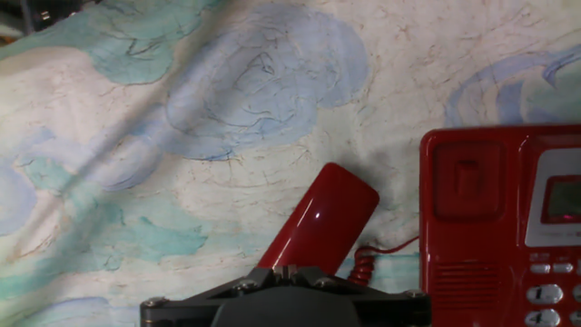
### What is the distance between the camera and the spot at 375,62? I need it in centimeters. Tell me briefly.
It's about 29.9 cm away.

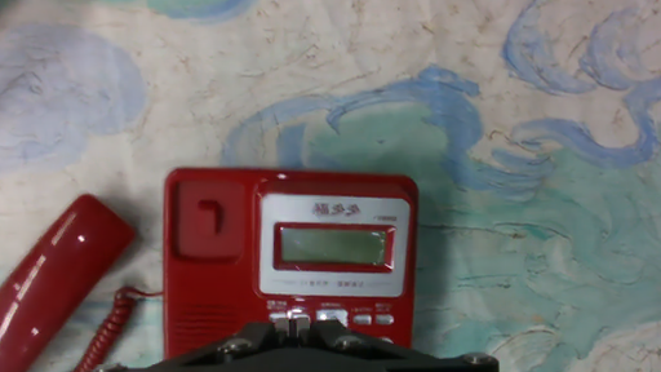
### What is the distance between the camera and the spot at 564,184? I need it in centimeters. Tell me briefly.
It's about 42.6 cm away.

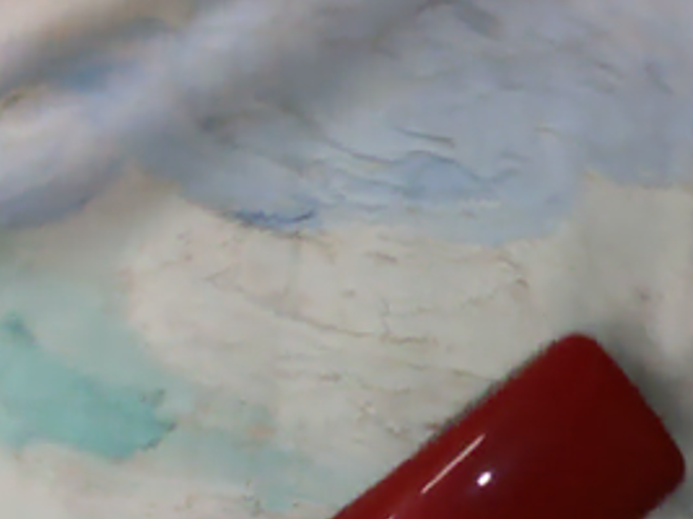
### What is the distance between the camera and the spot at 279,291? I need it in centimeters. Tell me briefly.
It's about 30.0 cm away.

